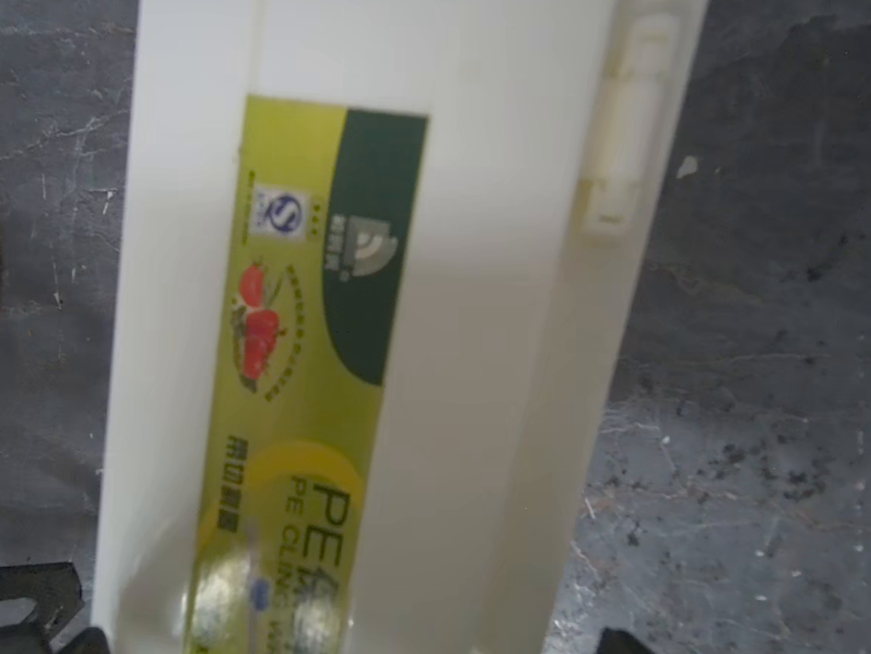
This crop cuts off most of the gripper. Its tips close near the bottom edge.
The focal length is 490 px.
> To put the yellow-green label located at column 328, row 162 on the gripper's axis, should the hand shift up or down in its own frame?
Up.
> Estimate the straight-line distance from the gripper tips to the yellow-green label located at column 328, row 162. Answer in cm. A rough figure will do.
Roughly 8 centimeters.
